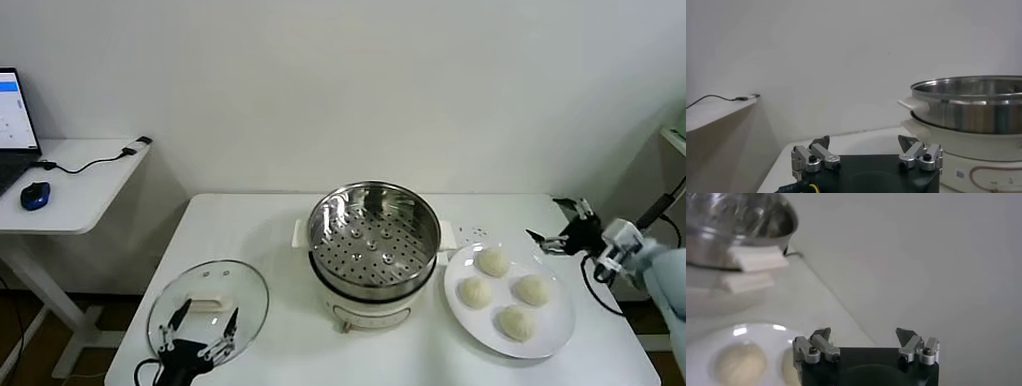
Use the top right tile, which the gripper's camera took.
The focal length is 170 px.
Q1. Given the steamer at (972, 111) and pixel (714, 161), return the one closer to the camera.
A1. steamer at (972, 111)

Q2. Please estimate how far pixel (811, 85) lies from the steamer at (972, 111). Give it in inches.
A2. 22.1

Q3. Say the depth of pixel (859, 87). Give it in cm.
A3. 72.7

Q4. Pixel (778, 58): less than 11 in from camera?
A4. No

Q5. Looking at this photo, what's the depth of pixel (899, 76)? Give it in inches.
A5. 29.0

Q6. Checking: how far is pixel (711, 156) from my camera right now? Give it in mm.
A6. 710

